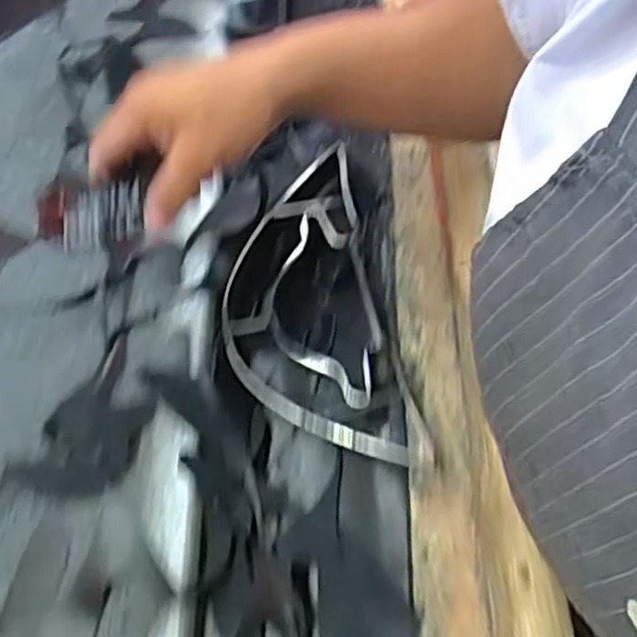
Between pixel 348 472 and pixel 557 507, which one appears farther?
pixel 348 472

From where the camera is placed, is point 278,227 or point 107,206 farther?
point 278,227

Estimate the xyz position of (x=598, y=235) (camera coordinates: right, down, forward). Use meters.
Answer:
(0.105, -0.031, 0.268)

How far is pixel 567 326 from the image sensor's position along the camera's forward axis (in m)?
0.281

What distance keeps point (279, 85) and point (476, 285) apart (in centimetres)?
17.8

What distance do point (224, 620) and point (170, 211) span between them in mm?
264

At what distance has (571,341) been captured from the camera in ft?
0.913

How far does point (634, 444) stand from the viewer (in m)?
0.250

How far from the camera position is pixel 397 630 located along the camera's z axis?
0.453m

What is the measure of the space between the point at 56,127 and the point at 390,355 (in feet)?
1.225

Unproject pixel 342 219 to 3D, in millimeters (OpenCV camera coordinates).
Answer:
(18, -77, 558)

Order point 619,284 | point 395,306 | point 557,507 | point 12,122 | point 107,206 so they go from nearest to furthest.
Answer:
point 619,284, point 557,507, point 107,206, point 395,306, point 12,122

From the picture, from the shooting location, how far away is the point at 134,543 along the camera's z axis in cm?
47.2

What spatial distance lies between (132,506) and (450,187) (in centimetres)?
33.3

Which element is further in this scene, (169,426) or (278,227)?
(278,227)

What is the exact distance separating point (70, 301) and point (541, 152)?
371 mm

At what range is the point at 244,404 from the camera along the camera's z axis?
531 millimetres

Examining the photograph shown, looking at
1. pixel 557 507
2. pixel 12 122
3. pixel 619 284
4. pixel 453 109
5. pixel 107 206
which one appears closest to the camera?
pixel 619 284

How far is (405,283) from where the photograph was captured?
22.02 inches

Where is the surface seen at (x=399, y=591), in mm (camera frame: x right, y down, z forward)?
(52, 176, 464)

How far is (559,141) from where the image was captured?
298 millimetres

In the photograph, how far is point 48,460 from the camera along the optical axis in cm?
49.9

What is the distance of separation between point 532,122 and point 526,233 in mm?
47
